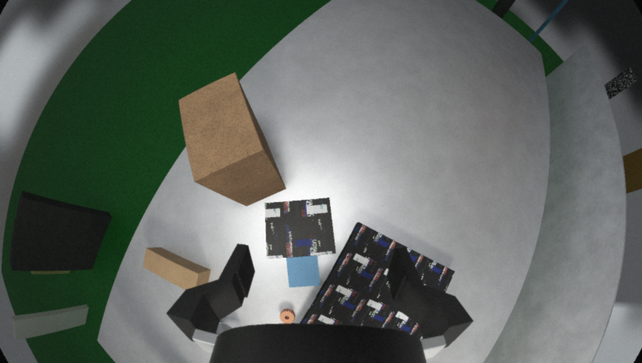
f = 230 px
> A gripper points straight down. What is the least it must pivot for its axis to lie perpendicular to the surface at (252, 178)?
approx. 90 deg
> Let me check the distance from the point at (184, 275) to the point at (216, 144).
approx. 262 millimeters
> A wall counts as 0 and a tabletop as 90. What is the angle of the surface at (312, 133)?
approx. 90 deg
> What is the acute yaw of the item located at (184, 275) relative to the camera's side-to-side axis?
approx. 14 deg
